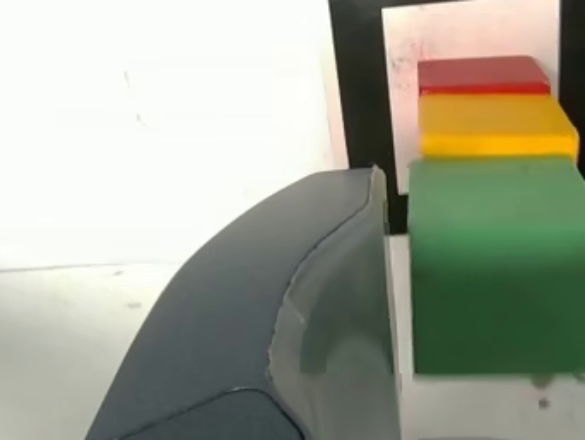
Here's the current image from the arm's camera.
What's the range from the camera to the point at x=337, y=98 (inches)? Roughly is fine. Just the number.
10
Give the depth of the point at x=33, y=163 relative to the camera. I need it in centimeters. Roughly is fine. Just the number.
28
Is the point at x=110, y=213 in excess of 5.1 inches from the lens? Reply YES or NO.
YES
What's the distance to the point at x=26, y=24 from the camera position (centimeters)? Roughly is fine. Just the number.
25
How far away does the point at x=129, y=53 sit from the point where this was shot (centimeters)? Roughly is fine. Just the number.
25
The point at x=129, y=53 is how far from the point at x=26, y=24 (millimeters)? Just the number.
37
